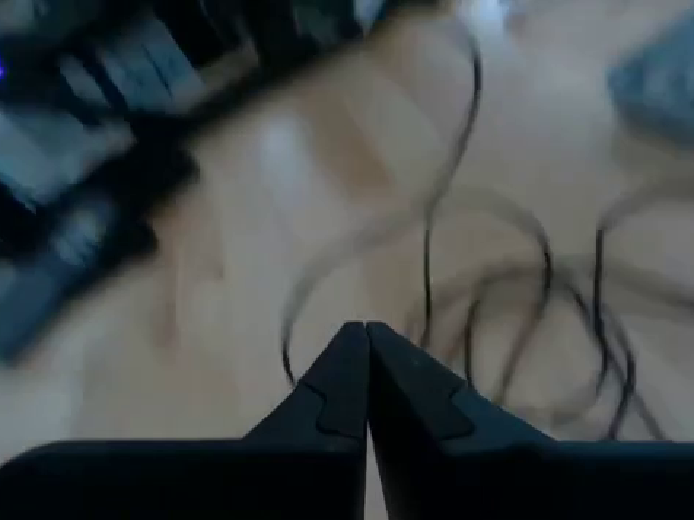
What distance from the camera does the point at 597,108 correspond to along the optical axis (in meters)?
0.277

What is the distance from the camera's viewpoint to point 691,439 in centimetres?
15.8

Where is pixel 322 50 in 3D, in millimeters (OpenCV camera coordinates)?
(-26, -220, 493)

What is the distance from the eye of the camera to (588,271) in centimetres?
21.2

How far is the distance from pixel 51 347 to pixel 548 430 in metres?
0.360

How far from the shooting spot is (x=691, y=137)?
8.73 inches

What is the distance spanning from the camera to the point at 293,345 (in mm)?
256

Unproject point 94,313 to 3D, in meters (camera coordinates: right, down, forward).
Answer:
(-0.203, 0.043, 0.366)

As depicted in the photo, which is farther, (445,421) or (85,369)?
(85,369)

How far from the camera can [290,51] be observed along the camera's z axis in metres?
0.488

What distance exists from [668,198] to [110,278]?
0.390 meters

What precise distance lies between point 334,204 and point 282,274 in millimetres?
62

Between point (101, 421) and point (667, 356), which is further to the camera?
point (101, 421)

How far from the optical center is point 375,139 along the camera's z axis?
1.163ft

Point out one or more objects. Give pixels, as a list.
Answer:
- cord (468, 347)

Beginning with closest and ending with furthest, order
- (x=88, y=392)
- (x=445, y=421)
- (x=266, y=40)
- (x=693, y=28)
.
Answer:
(x=445, y=421) < (x=693, y=28) < (x=88, y=392) < (x=266, y=40)

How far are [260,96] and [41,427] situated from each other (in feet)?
1.208

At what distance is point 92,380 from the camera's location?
31.0cm
